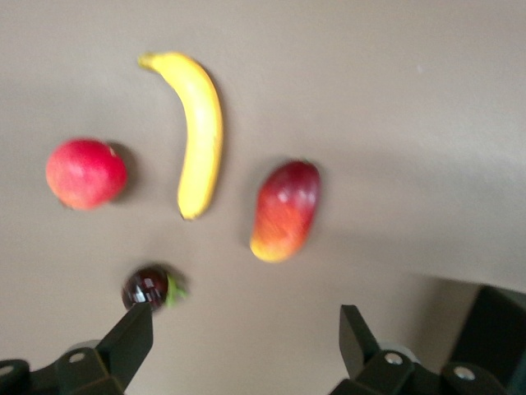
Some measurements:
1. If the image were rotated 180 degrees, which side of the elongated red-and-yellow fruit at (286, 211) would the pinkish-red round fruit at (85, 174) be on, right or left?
Right.
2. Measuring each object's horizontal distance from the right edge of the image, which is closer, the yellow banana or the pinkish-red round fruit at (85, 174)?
The yellow banana.
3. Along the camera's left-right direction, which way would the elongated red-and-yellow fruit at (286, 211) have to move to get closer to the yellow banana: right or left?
Left.
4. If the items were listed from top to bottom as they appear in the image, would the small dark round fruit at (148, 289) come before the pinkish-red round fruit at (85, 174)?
No.
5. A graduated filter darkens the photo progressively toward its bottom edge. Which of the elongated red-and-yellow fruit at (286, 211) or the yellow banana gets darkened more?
The elongated red-and-yellow fruit.
